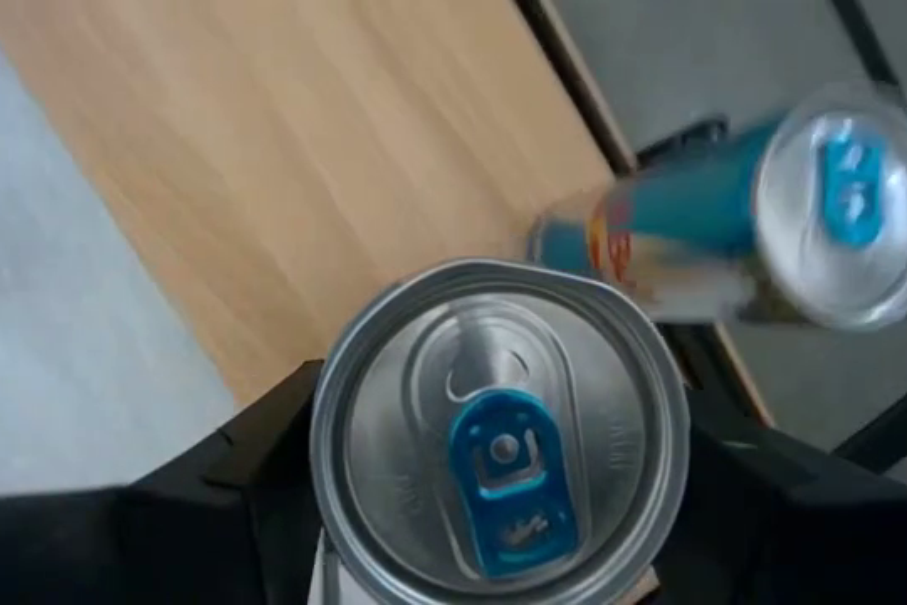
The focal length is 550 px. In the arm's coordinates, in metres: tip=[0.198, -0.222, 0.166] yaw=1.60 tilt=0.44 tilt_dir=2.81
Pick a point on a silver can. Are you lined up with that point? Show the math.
Silver can: pixel (501, 420)
Going straight down, the gripper lands at: (470, 394)
Error right in the image: about -0.006 m, ignoring height (the point only appears right of the landing spot because of the viewpoint)
Error up in the image: about 0.001 m
Image right, in the arm's axes = (cos(yaw), sin(yaw)) = (cos(1.60), sin(1.60)) = (-0.029, 1.000)
Image up, in the arm's axes = (-sin(yaw), cos(yaw)) = (-1.000, -0.029)
Move = error right * image right + error up * image up = -0.006 * (-0.029, 1.000) + 0.001 * (-1.000, -0.029) = (-0.001, -0.006) m
New position = tip + move = (0.198, -0.222) + (-0.001, -0.006) = (0.197, -0.228) m
Length of the move = sqrt((-0.001)^2 + (-0.006)^2) = 0.006 m
Lined up (within 0.02 m)? 0.006 < 0.02, so yes
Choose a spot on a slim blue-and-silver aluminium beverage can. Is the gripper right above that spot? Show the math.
Slim blue-and-silver aluminium beverage can: pixel (788, 226)
Going straight down, the gripper lands at: (470, 394)
Error right in the image: about 0.069 m
Error up in the image: about 0.036 m
Image right, in the arm's axes = (cos(yaw), sin(yaw)) = (cos(1.60), sin(1.60)) = (-0.029, 1.000)
Image up, in the arm's axes = (-sin(yaw), cos(yaw)) = (-1.000, -0.029)
Move = error right * image right + error up * image up = 0.069 * (-0.029, 1.000) + 0.036 * (-1.000, -0.029) = (-0.038, 0.068) m
New position = tip + move = (0.198, -0.222) + (-0.038, 0.068) = (0.160, -0.154) m
Length of the move = sqrt((-0.038)^2 + 0.068^2) = 0.078 m
Lined up (within 0.02 m)? 0.078 >= 0.02, so no
